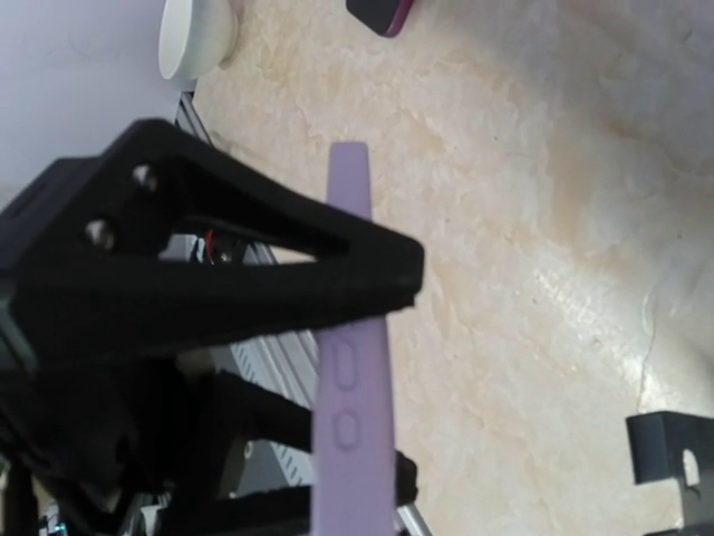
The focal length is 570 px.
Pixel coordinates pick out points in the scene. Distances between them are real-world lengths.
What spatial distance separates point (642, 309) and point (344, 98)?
0.268 meters

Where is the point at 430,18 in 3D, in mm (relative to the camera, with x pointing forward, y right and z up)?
(330, 48, 153)

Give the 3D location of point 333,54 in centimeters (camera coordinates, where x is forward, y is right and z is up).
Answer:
(42.3, -1.4, 16.5)

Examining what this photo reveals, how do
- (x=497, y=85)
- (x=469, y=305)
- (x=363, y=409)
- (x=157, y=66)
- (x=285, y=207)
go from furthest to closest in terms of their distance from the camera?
(x=157, y=66) → (x=469, y=305) → (x=497, y=85) → (x=285, y=207) → (x=363, y=409)

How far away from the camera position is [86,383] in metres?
0.116

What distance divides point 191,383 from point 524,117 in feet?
0.665

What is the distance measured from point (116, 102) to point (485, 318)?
622 mm

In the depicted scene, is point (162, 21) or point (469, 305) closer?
point (469, 305)

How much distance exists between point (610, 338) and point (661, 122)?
0.094m

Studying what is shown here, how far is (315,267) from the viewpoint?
0.116m

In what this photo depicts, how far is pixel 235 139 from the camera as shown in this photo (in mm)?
586

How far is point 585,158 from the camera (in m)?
0.245

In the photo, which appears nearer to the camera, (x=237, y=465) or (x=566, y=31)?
(x=237, y=465)

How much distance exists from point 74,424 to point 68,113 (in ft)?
2.293

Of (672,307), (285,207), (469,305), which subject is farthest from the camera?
(469,305)

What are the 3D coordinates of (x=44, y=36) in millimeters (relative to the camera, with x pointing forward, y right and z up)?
(613, -374, 282)

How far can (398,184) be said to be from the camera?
0.358 m

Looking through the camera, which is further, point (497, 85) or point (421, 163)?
point (421, 163)

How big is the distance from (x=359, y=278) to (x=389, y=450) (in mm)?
41

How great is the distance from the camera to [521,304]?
278 millimetres

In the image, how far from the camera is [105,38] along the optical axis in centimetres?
65.3

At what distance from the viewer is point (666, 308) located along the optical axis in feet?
0.699

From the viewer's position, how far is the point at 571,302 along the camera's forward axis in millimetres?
253
